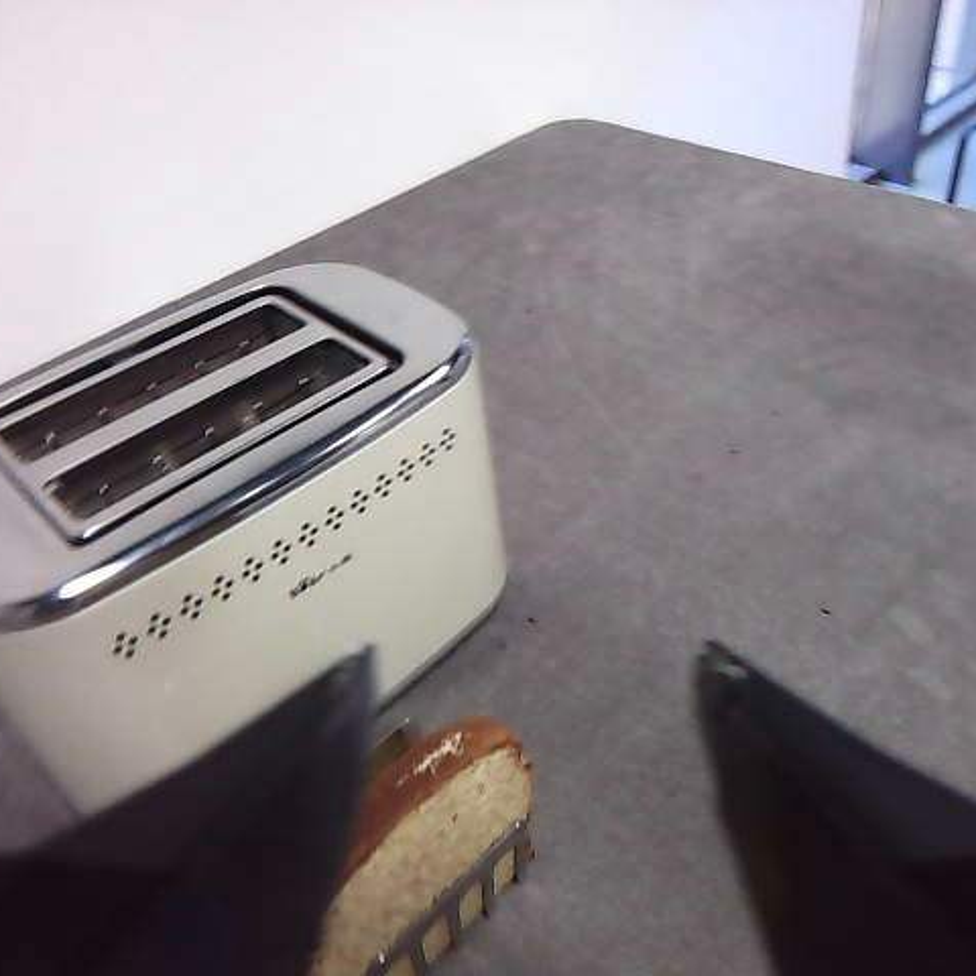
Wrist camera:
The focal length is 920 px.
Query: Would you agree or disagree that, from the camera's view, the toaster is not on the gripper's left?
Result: disagree
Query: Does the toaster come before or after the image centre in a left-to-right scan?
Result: before
